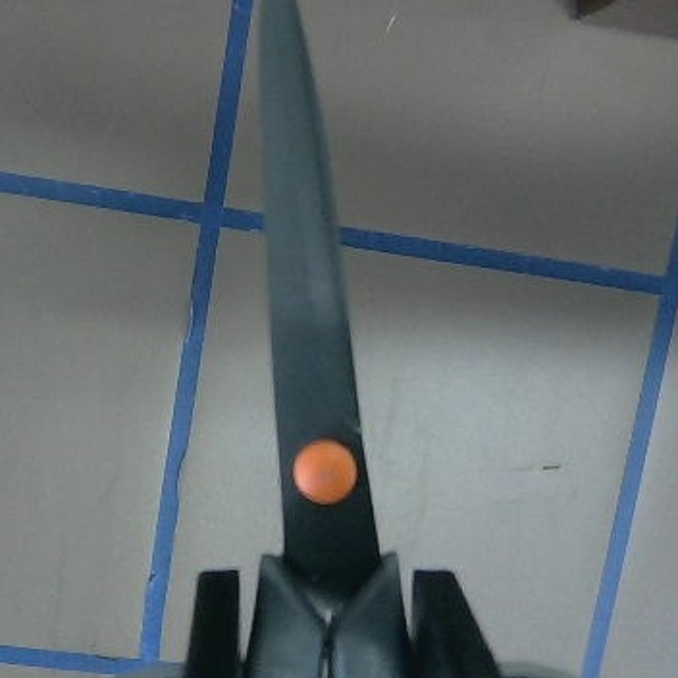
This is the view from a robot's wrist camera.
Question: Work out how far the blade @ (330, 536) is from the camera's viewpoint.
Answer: 0.147 metres from the camera.

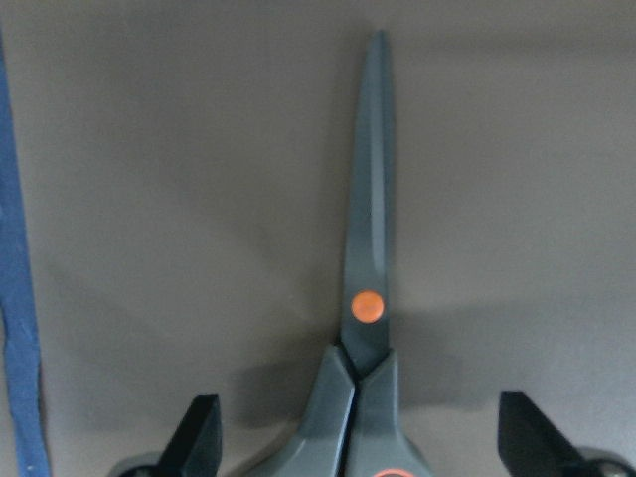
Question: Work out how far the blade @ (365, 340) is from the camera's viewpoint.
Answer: 0.146 metres from the camera.

